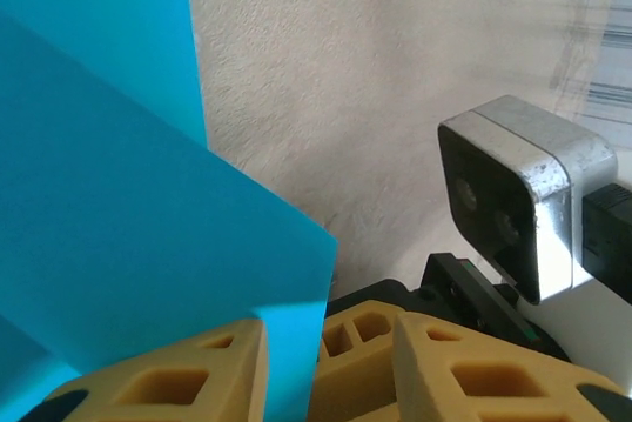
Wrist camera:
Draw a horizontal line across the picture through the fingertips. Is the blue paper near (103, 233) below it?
No.
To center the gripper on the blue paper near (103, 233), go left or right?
To grasp the blue paper near (103, 233), the jaws have to slide left.
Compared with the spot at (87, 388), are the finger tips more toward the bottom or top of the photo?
The finger tips are closer to the top edge than the spot at (87, 388).
